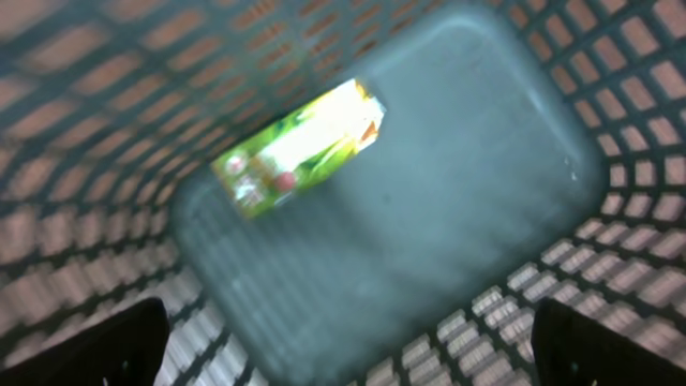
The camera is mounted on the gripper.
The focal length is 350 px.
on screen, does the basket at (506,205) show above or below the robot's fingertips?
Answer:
Above
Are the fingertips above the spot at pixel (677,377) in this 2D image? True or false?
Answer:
True
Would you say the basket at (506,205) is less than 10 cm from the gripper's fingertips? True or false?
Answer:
False
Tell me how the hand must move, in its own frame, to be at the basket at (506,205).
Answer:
14.6 cm to the right, 7.5 cm down and 20.7 cm forward
